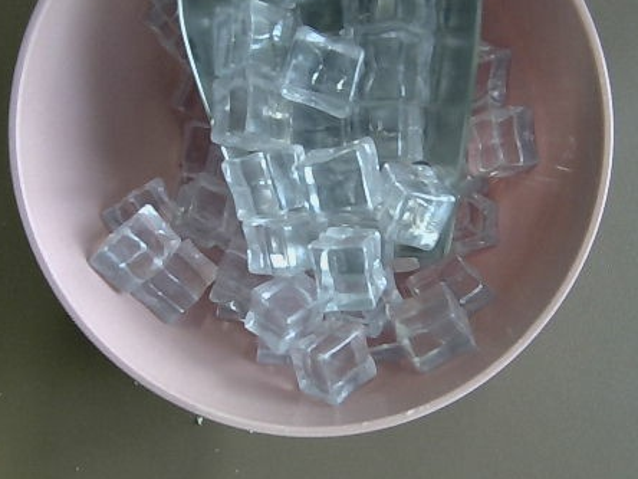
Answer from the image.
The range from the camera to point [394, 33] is 230 millimeters.
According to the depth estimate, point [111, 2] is 245 millimeters from the camera.
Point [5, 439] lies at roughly 321 millimeters from the camera.
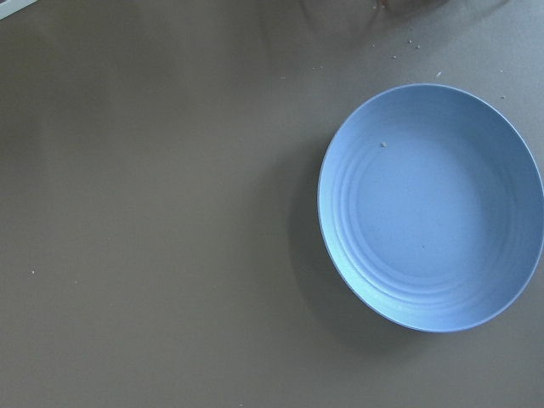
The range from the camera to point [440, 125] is 385 millimeters.
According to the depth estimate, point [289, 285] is 350 millimeters from the camera.
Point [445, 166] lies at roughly 387 millimeters from the camera.
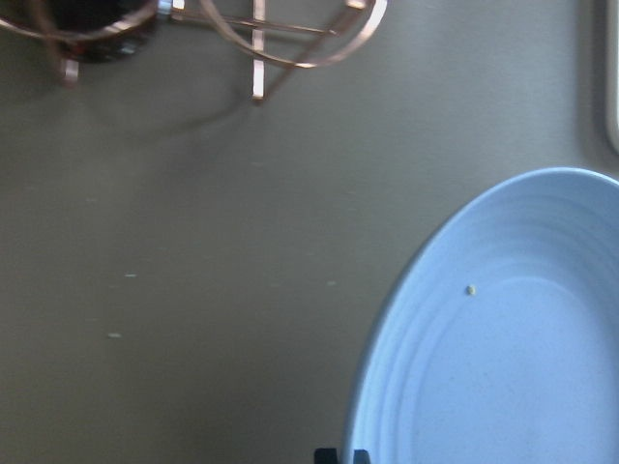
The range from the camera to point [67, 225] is 208 millimeters.
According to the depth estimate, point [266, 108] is 243 millimeters from the camera.
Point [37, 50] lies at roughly 205 millimeters from the camera.
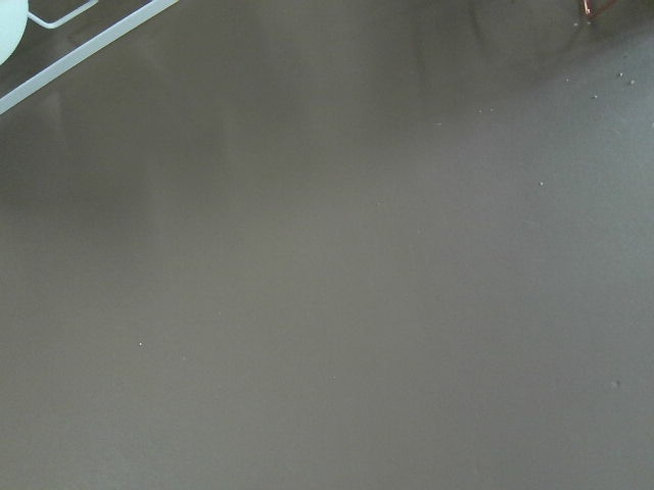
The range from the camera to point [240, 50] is 342 millimeters.
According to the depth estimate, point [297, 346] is 350 millimeters from the camera.
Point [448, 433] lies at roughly 353 millimeters from the camera.
